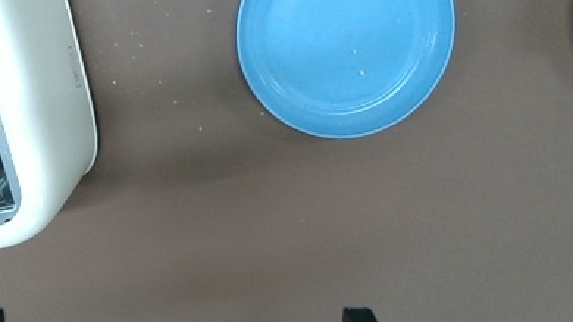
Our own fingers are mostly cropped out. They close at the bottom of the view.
can u tell if the blue plate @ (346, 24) is left or right of gripper Right
In the wrist cam, what up/down offset separates the end effector's pointing axis from the blue plate? Up by 10.5 centimeters
Compute the depth of the blue plate in camera coordinates. 53.4 centimeters
